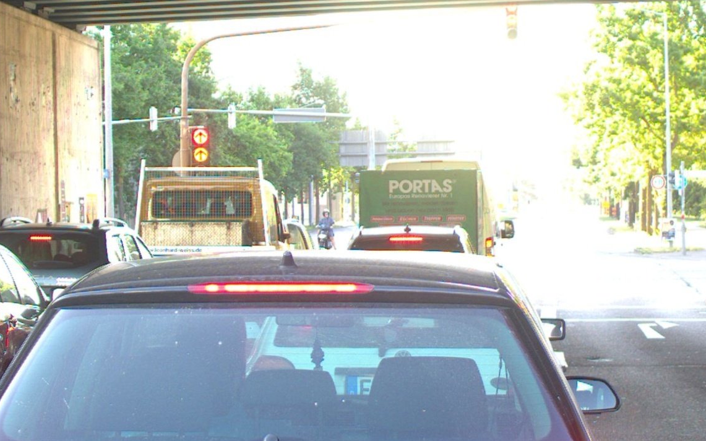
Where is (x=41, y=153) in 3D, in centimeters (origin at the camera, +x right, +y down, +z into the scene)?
(-472, -101, 3216)

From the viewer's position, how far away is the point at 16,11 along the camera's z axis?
30906 millimetres

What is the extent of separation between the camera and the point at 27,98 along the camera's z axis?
31.3 metres

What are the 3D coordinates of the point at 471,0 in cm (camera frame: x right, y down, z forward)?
(196, -363, 3531)

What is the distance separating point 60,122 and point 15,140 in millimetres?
2916

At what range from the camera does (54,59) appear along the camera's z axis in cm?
3306

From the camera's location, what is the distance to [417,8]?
3658 centimetres

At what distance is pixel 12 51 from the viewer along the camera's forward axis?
100 ft

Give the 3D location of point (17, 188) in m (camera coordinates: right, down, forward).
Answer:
(-4.85, -0.46, 30.65)

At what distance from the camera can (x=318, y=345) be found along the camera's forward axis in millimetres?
4630

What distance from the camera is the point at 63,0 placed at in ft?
111

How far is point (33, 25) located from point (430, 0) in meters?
7.14

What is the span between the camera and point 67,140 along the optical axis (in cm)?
3393

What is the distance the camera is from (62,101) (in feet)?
110

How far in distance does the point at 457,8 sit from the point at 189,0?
192 inches
